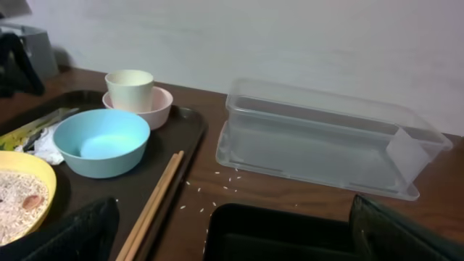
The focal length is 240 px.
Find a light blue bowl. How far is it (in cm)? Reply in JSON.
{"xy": [100, 137], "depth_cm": 35.9}
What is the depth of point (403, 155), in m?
0.37
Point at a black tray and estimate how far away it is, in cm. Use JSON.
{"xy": [177, 137], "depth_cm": 41.6}
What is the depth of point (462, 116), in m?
0.57
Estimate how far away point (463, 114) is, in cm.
57.2
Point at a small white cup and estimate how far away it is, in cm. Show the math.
Pixel: (126, 98)
Edge pixels: (109, 90), (151, 90)
Span in pixels = 151 - 109 = 42 px
Physical span ≈ 6.5 cm
Distance from the camera = focal length × physical span / span in pixels = 240 × 6.5 / 42 = 37.1 cm
